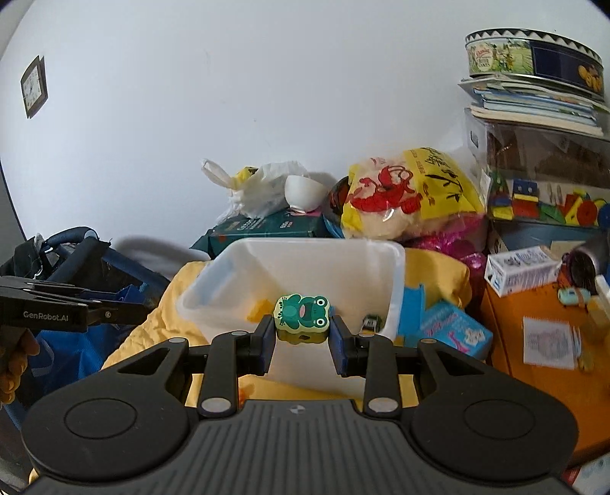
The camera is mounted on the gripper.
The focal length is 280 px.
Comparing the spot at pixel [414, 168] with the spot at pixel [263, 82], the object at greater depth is the spot at pixel [263, 82].
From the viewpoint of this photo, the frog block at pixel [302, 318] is 12.3cm away.
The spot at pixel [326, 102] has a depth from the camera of 53.6cm.
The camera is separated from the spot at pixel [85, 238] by 58.3cm.
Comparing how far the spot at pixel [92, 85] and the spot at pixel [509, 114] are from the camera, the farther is the spot at pixel [92, 85].
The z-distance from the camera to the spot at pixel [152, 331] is 43.2cm.
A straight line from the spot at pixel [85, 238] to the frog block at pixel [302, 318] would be 74.0cm long.
